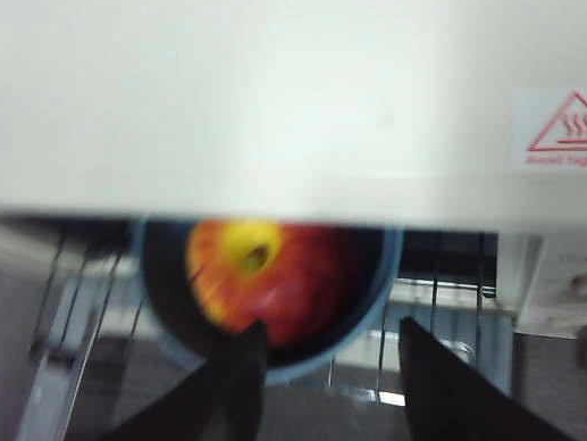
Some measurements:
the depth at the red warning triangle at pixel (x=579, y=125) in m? 0.108 m
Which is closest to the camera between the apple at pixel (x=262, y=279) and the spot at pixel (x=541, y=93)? The spot at pixel (x=541, y=93)
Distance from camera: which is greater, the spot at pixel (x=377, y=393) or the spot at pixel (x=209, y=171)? The spot at pixel (x=377, y=393)
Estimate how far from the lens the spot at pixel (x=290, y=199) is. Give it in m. 0.130 m
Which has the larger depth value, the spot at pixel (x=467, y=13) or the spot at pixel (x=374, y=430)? The spot at pixel (x=374, y=430)
